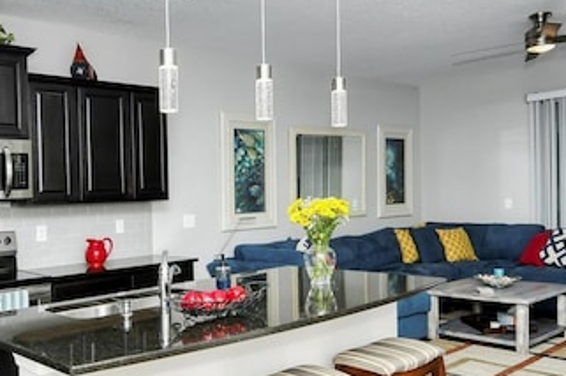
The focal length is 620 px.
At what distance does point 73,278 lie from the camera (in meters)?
4.03

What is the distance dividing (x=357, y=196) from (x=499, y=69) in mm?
2271

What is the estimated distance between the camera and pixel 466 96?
27.1 feet

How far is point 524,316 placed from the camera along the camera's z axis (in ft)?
17.6

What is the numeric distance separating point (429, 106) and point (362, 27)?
362 cm

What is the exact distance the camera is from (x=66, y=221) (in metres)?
4.60

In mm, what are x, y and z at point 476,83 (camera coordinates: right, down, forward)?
(2372, -1301, 8136)

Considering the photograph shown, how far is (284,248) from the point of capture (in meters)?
5.76

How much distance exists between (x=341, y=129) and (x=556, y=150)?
241 cm

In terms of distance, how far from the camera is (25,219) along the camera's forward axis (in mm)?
4324

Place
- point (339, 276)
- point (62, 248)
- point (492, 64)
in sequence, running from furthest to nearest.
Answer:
point (492, 64), point (62, 248), point (339, 276)

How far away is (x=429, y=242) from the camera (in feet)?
24.4

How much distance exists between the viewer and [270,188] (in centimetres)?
636

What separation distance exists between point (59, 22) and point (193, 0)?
1.14 m

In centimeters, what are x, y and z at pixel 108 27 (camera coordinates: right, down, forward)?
(-138, -127, 475)

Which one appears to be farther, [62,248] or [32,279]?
[62,248]

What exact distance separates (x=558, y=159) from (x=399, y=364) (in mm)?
5404

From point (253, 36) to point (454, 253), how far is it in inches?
146

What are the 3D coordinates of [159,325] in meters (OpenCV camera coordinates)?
(-0.47, 0.51, 2.28)

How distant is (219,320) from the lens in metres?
2.41

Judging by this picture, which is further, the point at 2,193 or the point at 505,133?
the point at 505,133

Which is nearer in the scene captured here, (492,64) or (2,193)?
(2,193)

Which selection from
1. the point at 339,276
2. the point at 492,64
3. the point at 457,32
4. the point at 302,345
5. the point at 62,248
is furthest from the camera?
the point at 492,64
